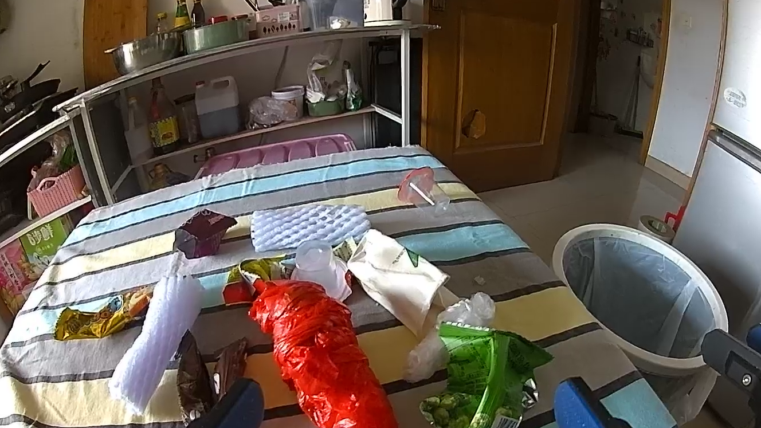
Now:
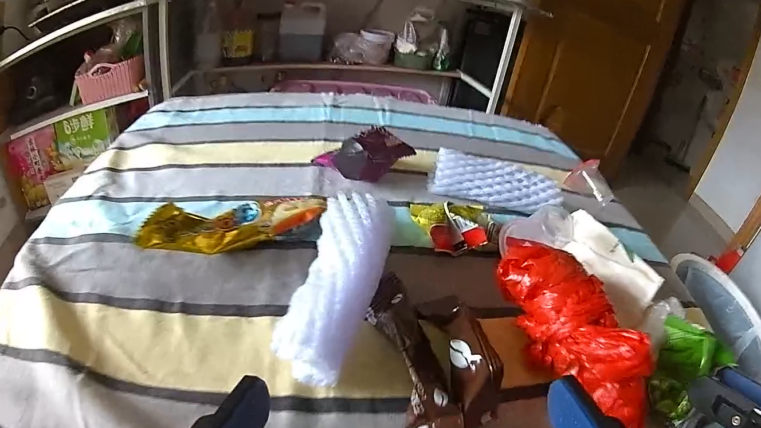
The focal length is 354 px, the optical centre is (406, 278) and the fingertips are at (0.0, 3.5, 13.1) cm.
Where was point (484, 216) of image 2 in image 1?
[276, 264]
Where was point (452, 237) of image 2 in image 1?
[248, 290]
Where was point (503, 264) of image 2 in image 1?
[253, 307]
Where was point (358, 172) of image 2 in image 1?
[195, 252]
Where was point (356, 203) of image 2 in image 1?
[168, 285]
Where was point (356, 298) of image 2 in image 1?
[152, 354]
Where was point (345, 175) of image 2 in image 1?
[187, 256]
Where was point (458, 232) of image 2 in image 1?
[250, 285]
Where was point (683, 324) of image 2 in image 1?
[462, 329]
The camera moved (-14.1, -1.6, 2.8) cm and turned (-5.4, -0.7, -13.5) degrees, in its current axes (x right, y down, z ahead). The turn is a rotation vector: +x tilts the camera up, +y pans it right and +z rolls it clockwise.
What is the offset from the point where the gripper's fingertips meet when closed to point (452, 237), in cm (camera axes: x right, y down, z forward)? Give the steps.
Match in image 1: (248, 290)
Lens distortion: too large to triangulate
Depth by eye ≈ 21.8 cm
Right of the camera = (x - centre x) × depth / focal length = (452 - 406) × 21.8 / 354 = 2.8 cm
Down from the camera = (y - centre y) × depth / focal length = (237 - 278) × 21.8 / 354 = -2.5 cm
From the fingertips = (right, down, depth) - fingertips = (2.8, -2.5, 21.8) - (0.0, 3.5, 13.1) = (2.8, -6.0, 8.7) cm
Would closing now pinch that exact spot? no
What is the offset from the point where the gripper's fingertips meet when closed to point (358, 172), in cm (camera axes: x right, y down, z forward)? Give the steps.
Match in image 1: (195, 252)
Lens distortion: too large to triangulate
Depth by eye ≈ 25.0 cm
Right of the camera ≈ -3.6 cm
Down from the camera ≈ -7.7 cm
From the fingertips = (right, down, depth) - fingertips = (-3.6, -7.7, 25.0) - (0.0, 3.5, 13.1) = (-3.6, -11.2, 11.9) cm
Would closing now pinch that exact spot? no
